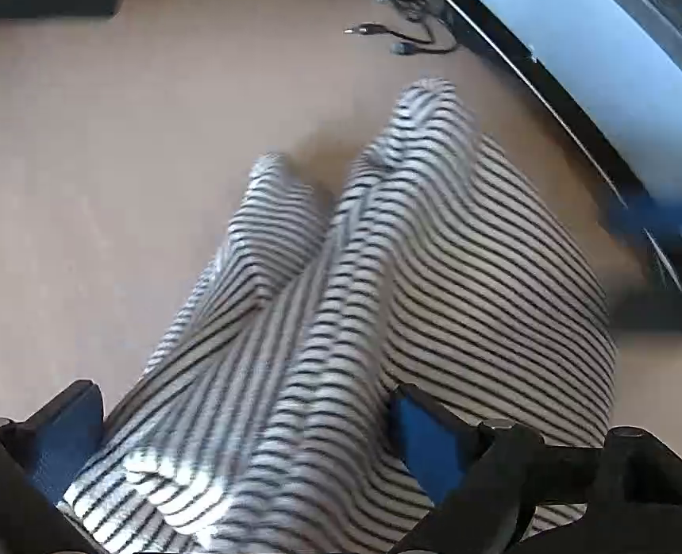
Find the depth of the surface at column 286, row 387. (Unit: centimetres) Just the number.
12.7

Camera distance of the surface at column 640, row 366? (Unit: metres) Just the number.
0.337

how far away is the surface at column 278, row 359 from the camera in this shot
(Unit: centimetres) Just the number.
13.4

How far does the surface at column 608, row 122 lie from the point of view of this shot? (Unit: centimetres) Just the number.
40.6

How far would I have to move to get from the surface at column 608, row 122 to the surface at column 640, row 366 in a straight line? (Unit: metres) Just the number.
0.182

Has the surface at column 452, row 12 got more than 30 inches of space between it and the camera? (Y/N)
N

